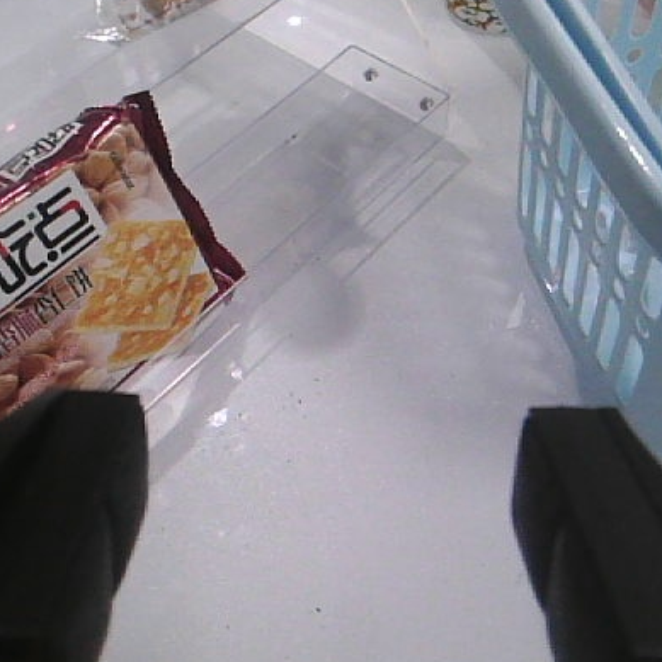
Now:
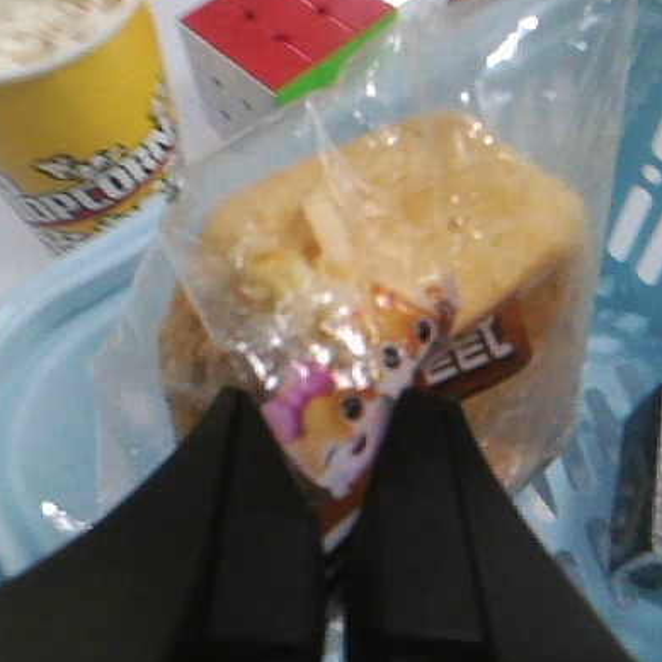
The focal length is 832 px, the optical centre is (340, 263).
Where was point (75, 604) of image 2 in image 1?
on the gripper
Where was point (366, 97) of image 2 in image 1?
out of view
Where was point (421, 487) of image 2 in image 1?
on the gripper
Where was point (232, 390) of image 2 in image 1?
out of view
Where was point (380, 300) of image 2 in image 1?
out of view
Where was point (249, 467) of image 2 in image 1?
on the gripper
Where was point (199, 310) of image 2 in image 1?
out of view
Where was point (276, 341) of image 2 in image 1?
out of view
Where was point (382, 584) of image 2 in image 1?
on the gripper
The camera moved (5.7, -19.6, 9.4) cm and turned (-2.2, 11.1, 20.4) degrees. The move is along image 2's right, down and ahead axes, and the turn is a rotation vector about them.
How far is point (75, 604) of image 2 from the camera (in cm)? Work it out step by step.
In image 1: it moves with the camera, so can't triangulate
Depth by eye ≈ 6.9 cm
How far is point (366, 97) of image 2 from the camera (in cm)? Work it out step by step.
In image 1: out of view, so can't triangulate
Depth by eye ≈ 18.2 cm
